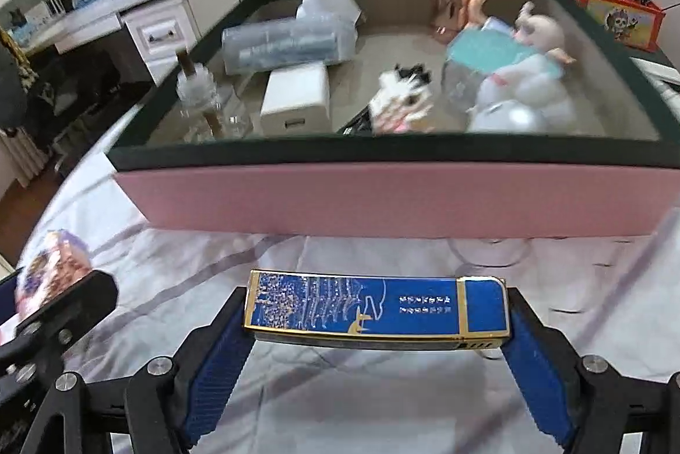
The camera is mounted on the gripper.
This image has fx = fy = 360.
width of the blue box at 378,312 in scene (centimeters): 2.1
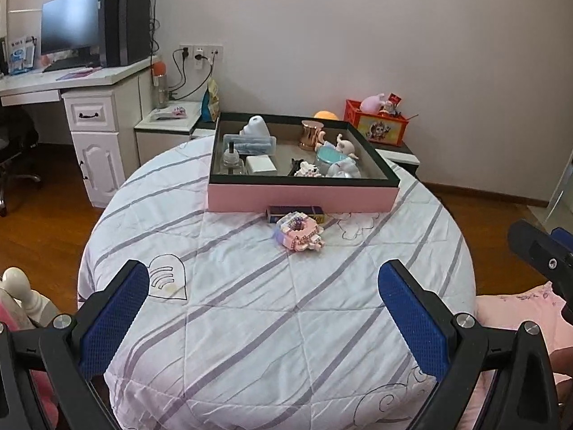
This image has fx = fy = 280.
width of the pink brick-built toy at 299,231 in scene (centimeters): 5.9
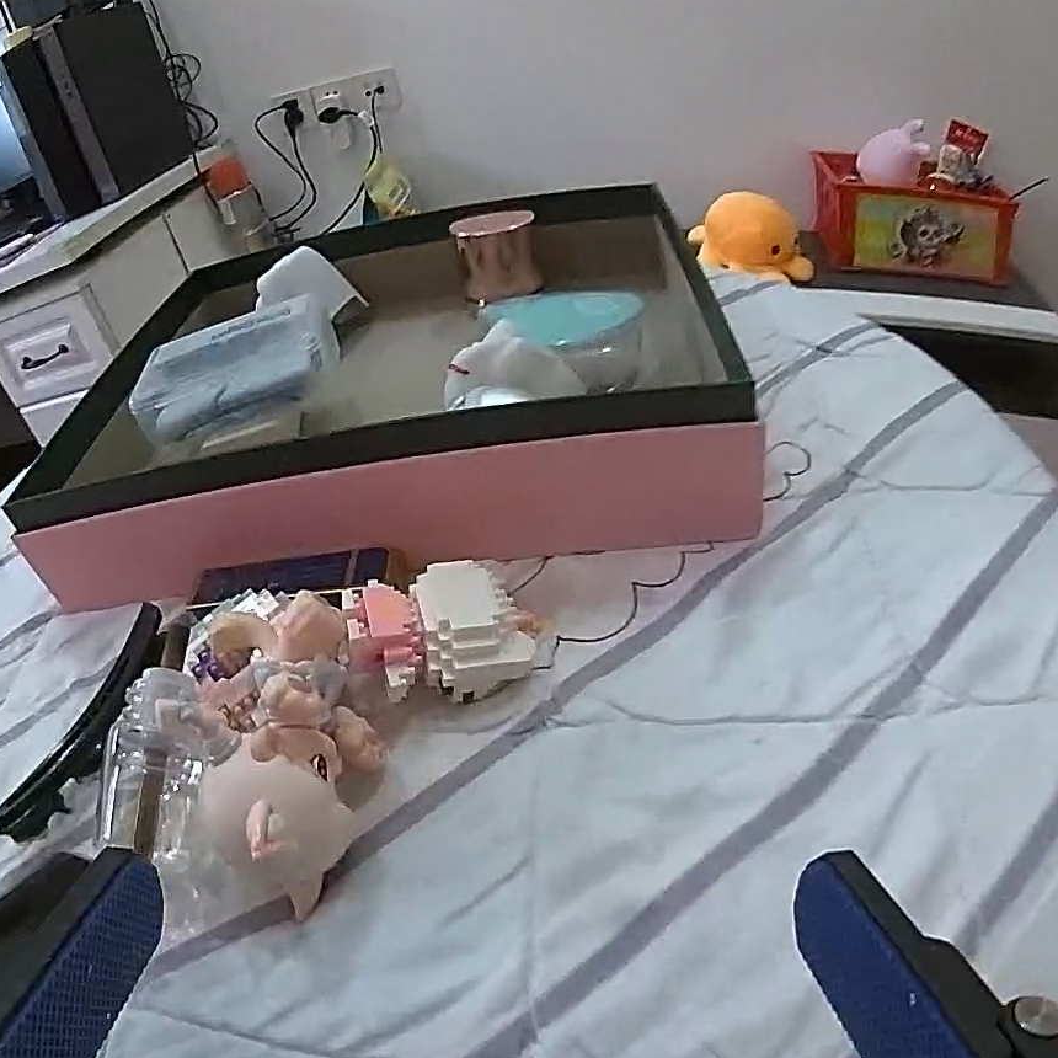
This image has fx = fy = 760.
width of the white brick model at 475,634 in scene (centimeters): 3.1
